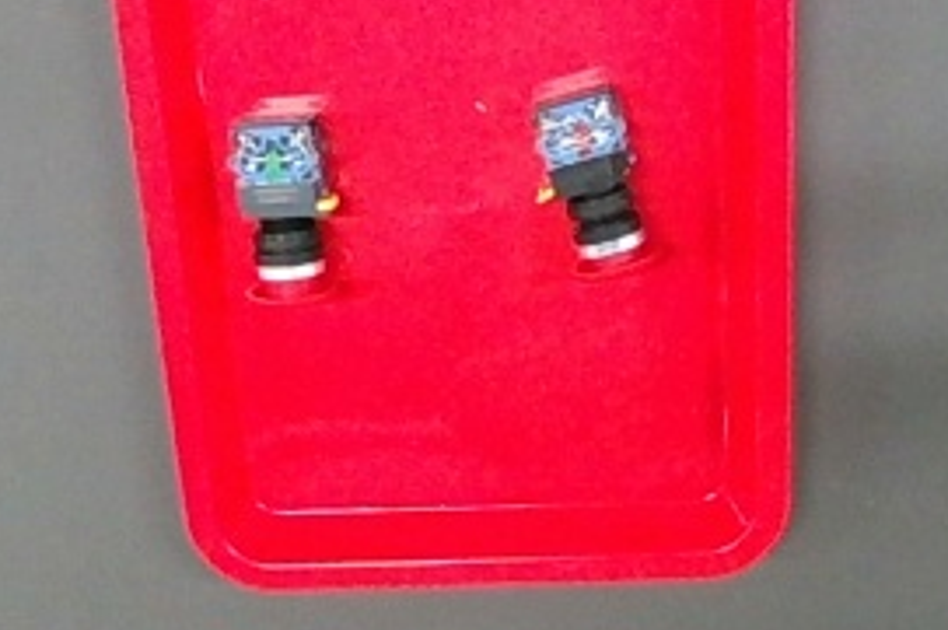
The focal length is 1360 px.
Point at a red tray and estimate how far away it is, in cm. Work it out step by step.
Pixel: (477, 411)
Edge pixels: (144, 213), (790, 172)
Size in pixels = √((790 - 144)² + (213 - 172)²) = 647 px
Real size ≈ 26.5 cm
Distance from the camera = focal length · real size / size in pixels = 1360 · 26.5 / 647 = 55.7 cm
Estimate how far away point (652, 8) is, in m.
0.548
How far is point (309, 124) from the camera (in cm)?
54.6
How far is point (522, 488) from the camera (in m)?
0.612
